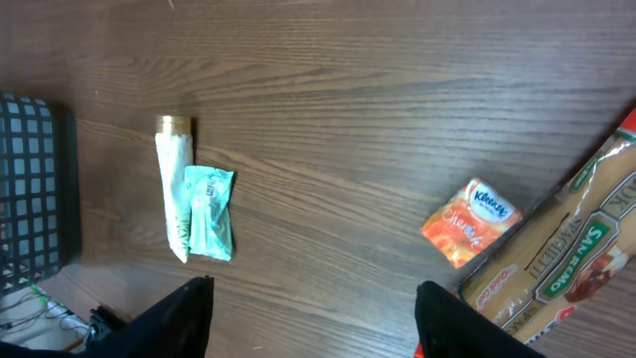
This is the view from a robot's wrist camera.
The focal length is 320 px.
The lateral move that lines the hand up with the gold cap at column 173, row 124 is 19.9 centimetres to the left.
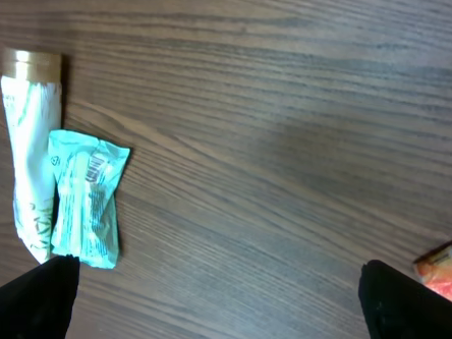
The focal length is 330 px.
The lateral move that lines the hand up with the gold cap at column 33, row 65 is 16.2 centimetres to the left.
